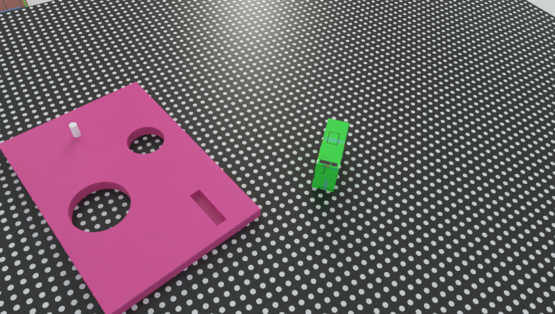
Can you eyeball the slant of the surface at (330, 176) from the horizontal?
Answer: Approx. 90°.
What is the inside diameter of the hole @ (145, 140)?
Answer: Approx. 4 cm.
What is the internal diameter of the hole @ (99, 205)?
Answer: Approx. 5 cm.
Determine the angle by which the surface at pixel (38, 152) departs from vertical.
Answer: Approx. 90°.
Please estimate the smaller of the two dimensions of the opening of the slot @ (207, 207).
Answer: Approx. 1 cm.
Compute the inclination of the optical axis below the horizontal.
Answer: Approx. 50°.
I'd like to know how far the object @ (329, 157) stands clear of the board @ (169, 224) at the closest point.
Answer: Approx. 6 cm.
